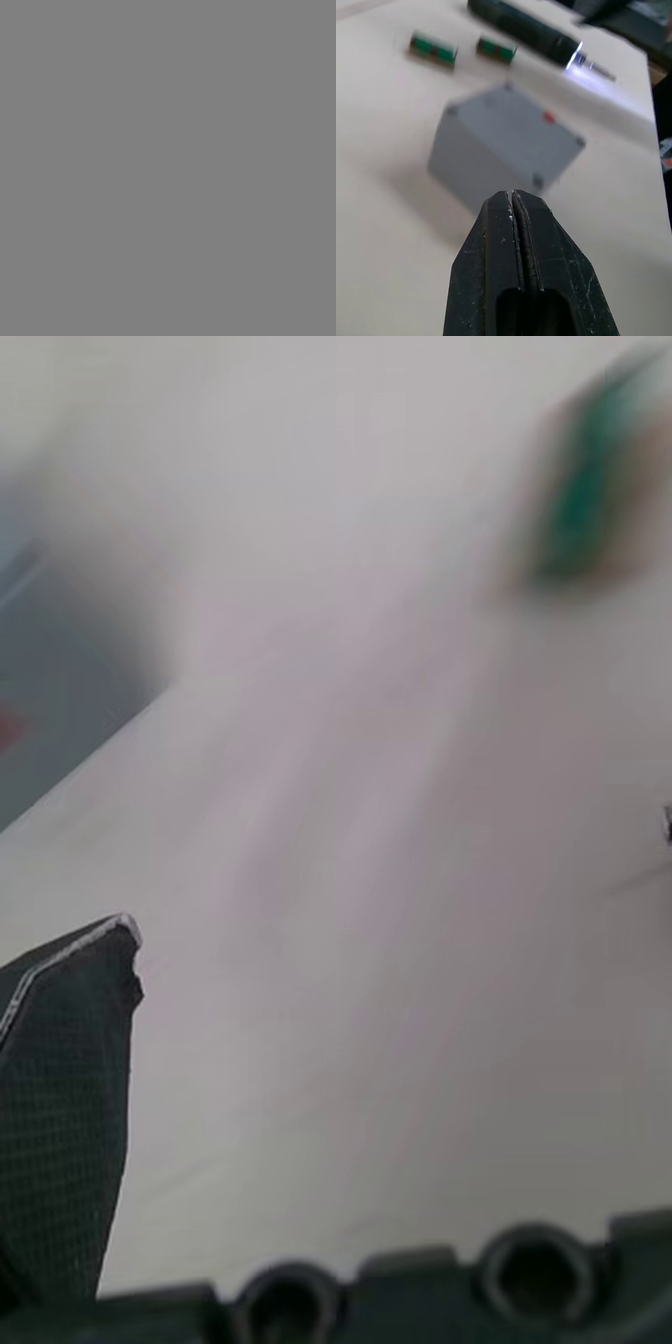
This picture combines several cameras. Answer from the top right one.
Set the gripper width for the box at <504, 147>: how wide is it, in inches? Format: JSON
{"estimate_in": 3.1}
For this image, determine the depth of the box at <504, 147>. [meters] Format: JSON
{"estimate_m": 0.179}
